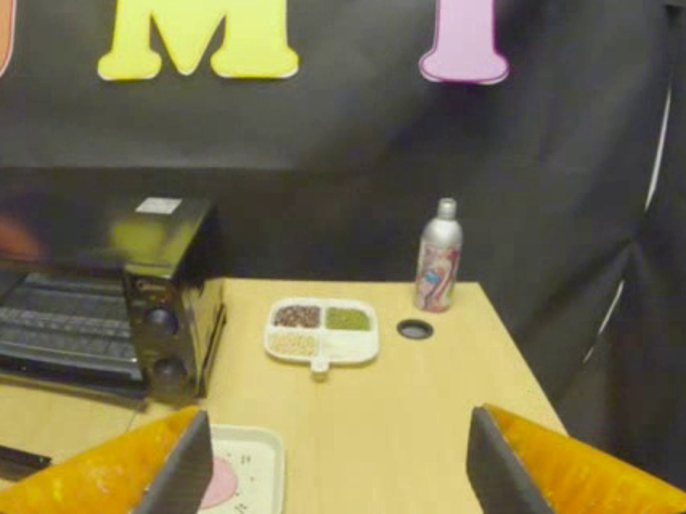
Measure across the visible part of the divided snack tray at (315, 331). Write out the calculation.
Real span ≈ 15.5 cm
Edges: (264, 336), (378, 336)
Apparent span = 378 − 264 = 114 px
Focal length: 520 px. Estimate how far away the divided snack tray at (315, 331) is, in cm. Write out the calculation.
Depth = focal length × real span ÷ apparent span = 520 × 15.5 ÷ 114 = 70.7 cm
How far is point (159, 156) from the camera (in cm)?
88.4
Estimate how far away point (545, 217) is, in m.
0.969
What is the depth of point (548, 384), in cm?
111.3
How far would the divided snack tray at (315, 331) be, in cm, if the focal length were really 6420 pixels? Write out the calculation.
Depth = focal length × real span ÷ apparent span = 6420 × 15.5 ÷ 114 = 872.9 cm
